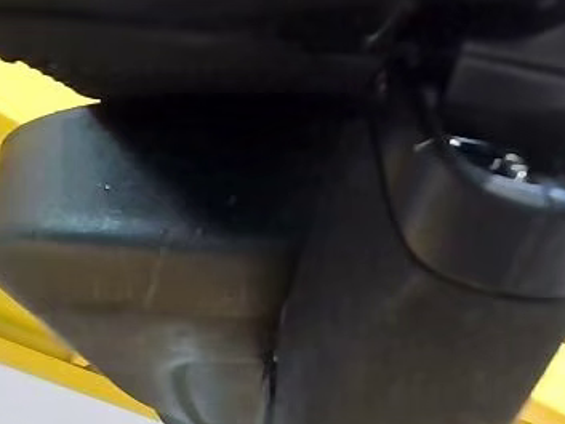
1. Which is the more distant of the spot at pixel (56,10) and the spot at pixel (175,328)?
spot at pixel (175,328)
2. distance from camera to the spot at pixel (338,364), in centimetres? Number only.
7.4
3. What's the camera depth reading for the spot at pixel (437,109), in centimetres? Number only.
6.0
4. Tell me how far into the scene the spot at pixel (405,298) sits, measured from the camera. Answer in centimetres. Number only.
6.5
